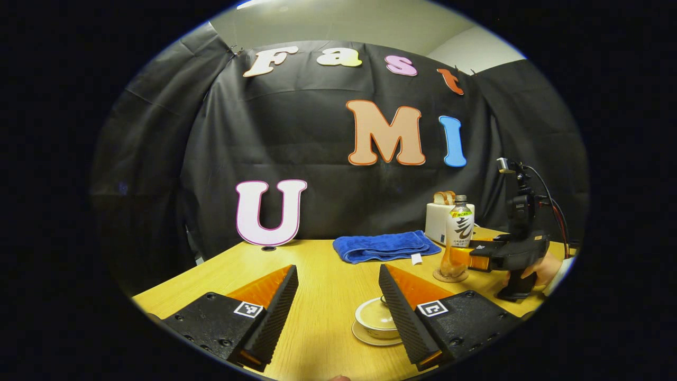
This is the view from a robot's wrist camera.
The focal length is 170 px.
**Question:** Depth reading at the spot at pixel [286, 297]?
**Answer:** 10.1 cm

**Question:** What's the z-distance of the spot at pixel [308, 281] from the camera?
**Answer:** 31.7 cm

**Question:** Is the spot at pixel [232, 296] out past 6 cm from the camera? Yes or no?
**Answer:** yes

